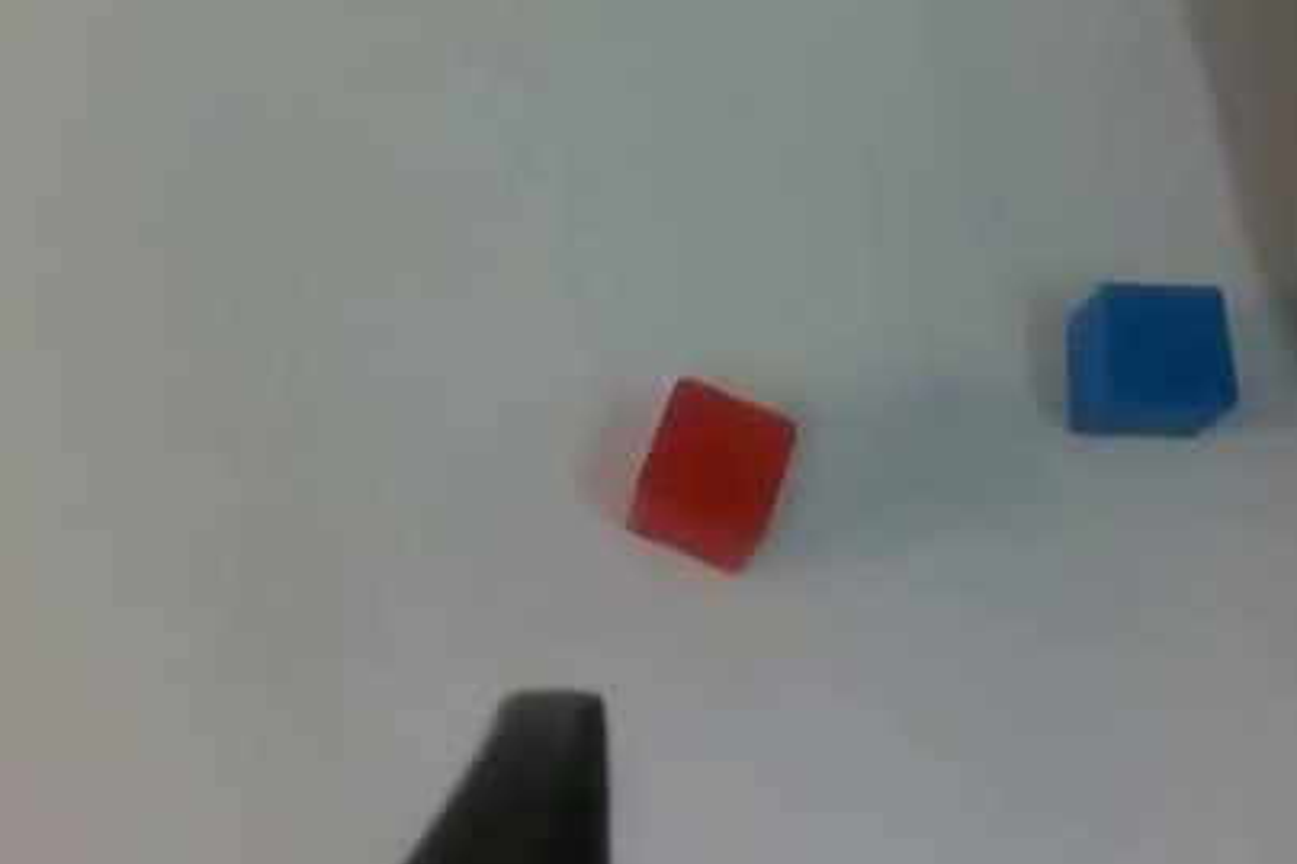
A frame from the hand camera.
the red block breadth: 29 millimeters
